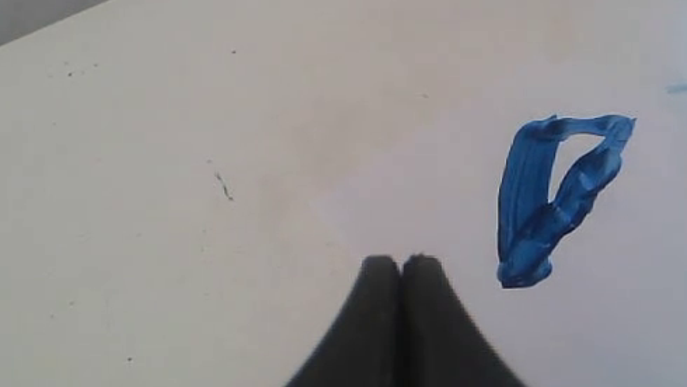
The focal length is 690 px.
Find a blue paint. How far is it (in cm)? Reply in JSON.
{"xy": [534, 223], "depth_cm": 39.1}
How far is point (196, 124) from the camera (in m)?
0.500
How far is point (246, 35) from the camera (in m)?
0.565
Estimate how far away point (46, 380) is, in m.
0.375
